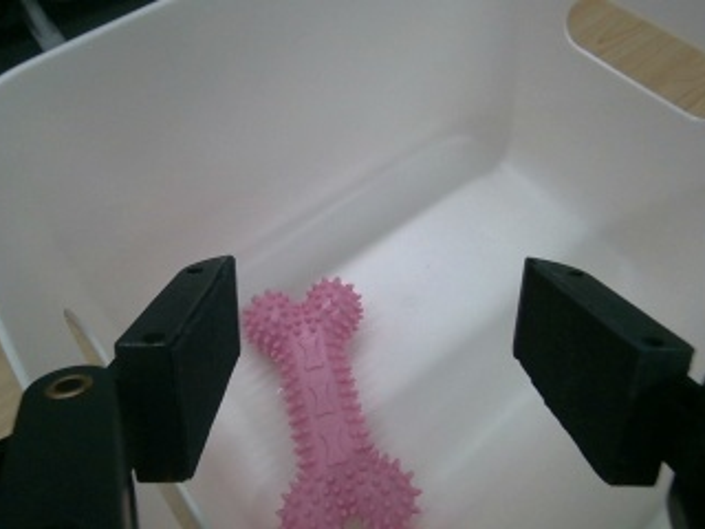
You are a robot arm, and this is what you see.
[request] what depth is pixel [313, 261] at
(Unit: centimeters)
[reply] 26.7 cm
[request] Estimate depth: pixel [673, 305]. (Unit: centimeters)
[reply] 24.4 cm
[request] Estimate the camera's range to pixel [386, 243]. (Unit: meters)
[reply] 0.275 m
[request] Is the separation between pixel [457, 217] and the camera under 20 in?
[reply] yes
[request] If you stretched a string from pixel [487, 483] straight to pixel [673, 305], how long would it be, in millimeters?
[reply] 129 mm
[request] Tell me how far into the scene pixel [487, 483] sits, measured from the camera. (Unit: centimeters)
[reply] 22.0 cm
